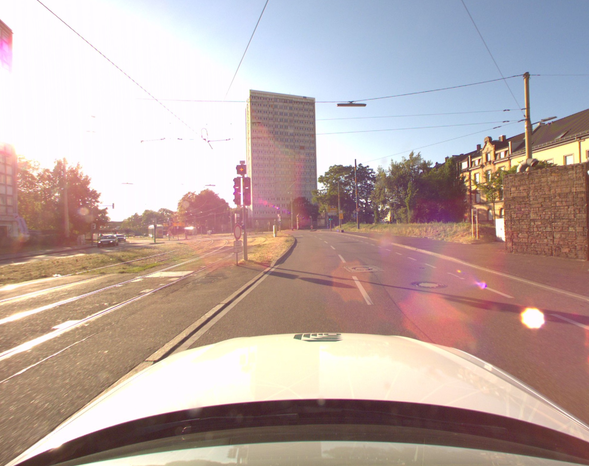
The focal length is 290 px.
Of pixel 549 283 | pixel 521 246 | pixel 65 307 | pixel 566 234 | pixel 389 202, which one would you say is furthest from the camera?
pixel 389 202

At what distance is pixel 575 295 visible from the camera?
219 inches

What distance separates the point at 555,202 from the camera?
34.7ft

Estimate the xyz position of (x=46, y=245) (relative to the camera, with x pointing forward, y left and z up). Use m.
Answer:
(37.16, 29.60, -1.38)

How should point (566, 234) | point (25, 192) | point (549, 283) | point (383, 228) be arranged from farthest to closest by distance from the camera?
point (25, 192) → point (383, 228) → point (566, 234) → point (549, 283)

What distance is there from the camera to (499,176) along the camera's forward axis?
81.7ft

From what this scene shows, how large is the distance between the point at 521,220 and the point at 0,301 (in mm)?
17125

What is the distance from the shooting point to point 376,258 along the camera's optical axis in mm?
12489

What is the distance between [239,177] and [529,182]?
12045mm

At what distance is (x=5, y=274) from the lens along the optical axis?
11882mm

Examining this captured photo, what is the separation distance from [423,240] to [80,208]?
65634 mm

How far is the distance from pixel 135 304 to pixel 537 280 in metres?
9.38

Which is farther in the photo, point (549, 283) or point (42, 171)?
point (42, 171)

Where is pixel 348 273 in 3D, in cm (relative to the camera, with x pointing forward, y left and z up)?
(882, -170, -123)

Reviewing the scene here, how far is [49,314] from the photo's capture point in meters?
5.75

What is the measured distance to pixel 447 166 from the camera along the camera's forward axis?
40281 mm

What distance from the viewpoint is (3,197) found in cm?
4365

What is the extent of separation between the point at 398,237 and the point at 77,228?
6182 cm

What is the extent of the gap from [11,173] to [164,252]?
41.8 meters

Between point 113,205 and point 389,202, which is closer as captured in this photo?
point 113,205

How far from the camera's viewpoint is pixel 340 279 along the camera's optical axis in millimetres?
8003

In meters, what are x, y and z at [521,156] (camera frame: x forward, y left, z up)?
(41.79, -35.01, 11.56)
